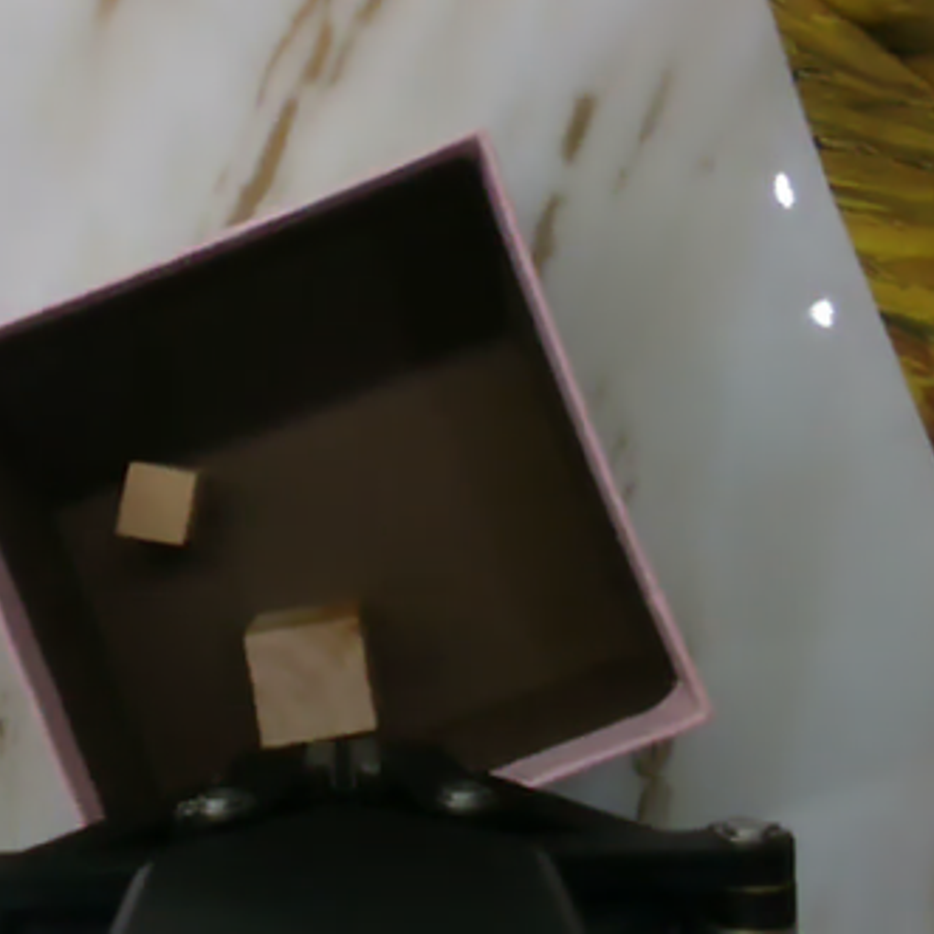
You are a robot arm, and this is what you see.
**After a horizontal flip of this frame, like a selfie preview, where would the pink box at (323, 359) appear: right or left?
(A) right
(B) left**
A

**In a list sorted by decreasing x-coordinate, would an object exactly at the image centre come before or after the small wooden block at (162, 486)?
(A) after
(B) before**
B

